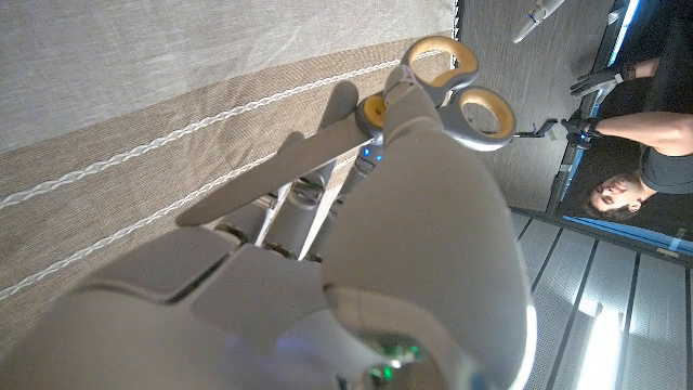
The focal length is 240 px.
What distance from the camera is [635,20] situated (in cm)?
127.1

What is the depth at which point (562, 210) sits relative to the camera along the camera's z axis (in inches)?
73.26

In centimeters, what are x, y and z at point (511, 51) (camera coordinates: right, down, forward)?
(106.5, -93.1, 159.4)

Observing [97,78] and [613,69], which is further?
[613,69]

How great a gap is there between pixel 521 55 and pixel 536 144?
23.19 inches

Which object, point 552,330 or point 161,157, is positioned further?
point 552,330

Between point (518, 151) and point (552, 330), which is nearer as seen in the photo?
point (552, 330)

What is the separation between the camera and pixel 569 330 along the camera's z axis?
130.3 cm

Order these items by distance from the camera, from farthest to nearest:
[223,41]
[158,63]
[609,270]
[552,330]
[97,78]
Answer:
[609,270], [552,330], [223,41], [158,63], [97,78]

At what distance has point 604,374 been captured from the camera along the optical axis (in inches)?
44.57

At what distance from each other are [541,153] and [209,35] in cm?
215.8

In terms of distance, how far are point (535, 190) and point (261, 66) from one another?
7.292 feet

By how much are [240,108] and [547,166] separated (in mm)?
2166

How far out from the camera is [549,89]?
5.223ft

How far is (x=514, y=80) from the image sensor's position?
1663 mm

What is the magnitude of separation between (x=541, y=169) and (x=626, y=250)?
71.1 centimetres

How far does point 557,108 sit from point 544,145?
9.55 inches

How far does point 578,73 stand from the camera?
148.3 cm

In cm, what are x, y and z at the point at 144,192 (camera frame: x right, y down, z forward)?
(-37.5, -1.9, 43.8)

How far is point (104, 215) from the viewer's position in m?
0.41

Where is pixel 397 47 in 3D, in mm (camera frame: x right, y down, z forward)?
(147, -450, 750)

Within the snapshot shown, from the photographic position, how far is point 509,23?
1.53m

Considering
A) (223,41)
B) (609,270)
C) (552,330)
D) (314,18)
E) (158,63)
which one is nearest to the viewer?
(158,63)
